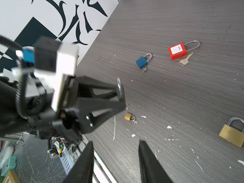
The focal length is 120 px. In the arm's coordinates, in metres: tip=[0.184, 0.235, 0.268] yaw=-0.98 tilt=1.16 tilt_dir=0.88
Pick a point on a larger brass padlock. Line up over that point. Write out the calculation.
Larger brass padlock: pixel (233, 134)
Spot straight below the gripper: (177, 158)
Error right in the picture ≈ 0.118 m
Error up in the picture ≈ 0.035 m
Picture right, in the arm's axes = (cos(yaw), sin(yaw)) = (cos(-0.98), sin(-0.98)) = (0.557, -0.830)
Picture up, in the arm's axes = (-sin(yaw), cos(yaw)) = (0.830, 0.557)
Move = error right × picture right + error up × picture up = 0.118 × (0.557, -0.830) + 0.035 × (0.830, 0.557) = (0.095, -0.078) m
Goal = tip + move = (0.184, 0.235) + (0.095, -0.078) = (0.279, 0.157) m
Length of the move = √(0.095² + (-0.078)²) = 0.123 m
Lined up to begin with (within 0.02 m)? 0.123 ≥ 0.02, so no
